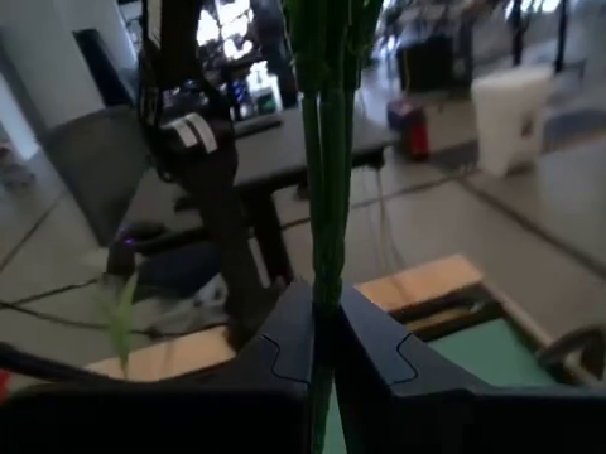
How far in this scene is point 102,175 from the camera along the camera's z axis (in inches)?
61.63

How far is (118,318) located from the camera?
1.590 feet

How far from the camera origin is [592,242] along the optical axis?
84.38 inches

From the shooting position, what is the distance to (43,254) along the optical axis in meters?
3.314

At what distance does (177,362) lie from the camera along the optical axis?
705 mm

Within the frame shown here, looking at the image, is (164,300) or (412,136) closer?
(164,300)

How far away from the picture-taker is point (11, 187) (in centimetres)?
490.2

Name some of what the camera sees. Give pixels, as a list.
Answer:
- green stalk (321, 257)

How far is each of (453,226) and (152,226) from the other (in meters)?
1.968

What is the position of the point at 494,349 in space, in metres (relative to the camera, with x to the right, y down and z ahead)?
(0.271, 0.175, 0.594)

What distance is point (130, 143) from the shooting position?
170.1 cm

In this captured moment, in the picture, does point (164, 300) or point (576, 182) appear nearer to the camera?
point (164, 300)

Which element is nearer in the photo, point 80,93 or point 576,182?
point 576,182

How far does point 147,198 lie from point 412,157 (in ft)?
8.954

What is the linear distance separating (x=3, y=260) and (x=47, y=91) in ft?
7.629

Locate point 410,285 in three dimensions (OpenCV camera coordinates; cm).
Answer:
(19.5, 10.7, 75.5)

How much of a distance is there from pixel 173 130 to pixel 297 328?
1.230ft

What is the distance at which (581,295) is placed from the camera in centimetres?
185.0
